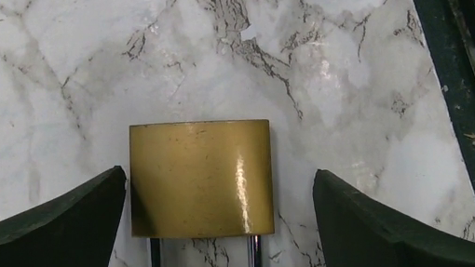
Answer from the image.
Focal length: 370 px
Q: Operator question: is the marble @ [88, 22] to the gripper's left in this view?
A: Yes.
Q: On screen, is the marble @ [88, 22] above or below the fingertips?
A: The marble @ [88, 22] appears above the fingertips in the photo.
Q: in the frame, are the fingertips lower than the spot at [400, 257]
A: No.
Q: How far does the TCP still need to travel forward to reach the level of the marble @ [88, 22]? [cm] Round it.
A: Approximately 7 centimetres.
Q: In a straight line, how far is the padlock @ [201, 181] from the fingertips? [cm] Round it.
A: Approximately 1 centimetre.
